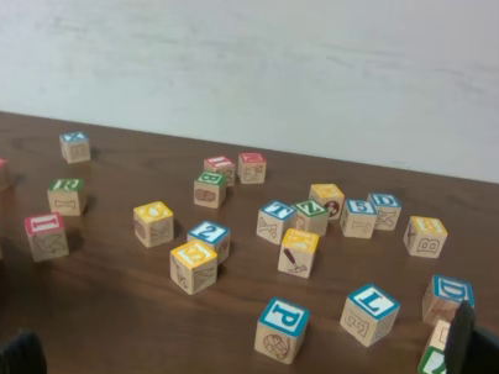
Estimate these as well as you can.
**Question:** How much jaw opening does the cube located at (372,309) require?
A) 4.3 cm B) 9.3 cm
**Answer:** A

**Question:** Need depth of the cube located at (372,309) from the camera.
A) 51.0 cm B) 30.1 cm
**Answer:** B

